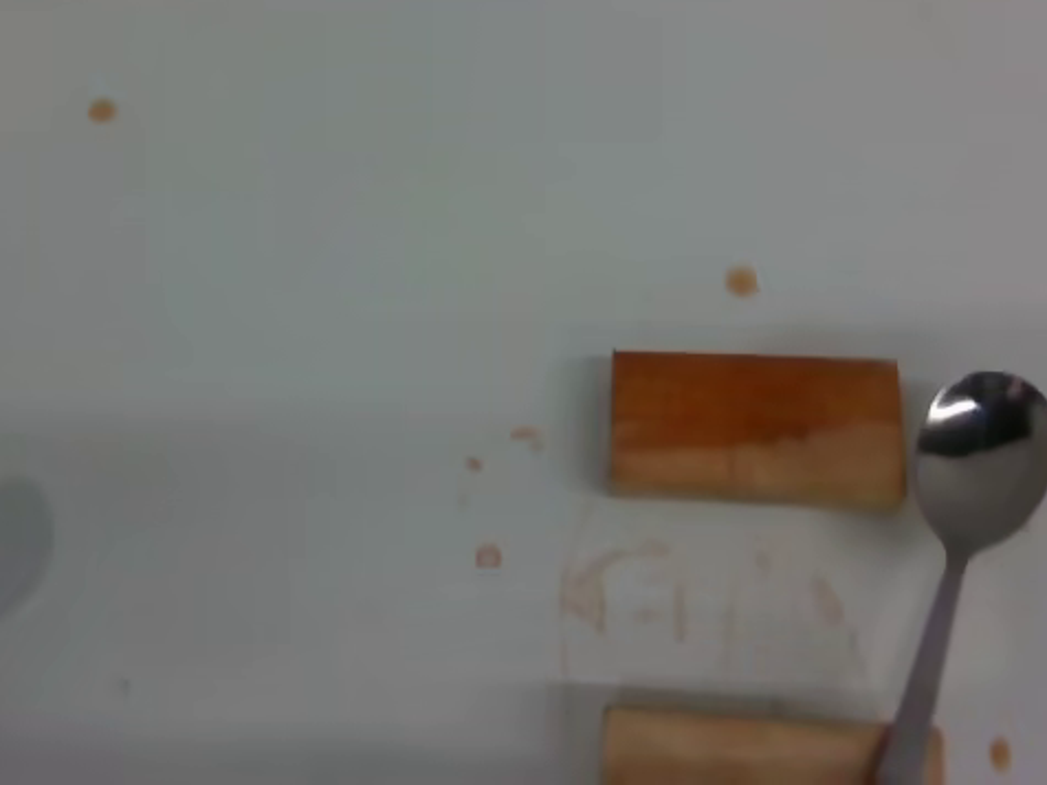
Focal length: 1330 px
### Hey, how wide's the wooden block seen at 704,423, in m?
0.031 metres

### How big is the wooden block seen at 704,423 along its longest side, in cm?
6.0 centimetres

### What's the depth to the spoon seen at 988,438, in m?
0.271 metres

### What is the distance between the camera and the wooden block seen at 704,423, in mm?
286 millimetres

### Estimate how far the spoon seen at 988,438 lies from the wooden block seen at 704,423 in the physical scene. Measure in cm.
5.6 centimetres

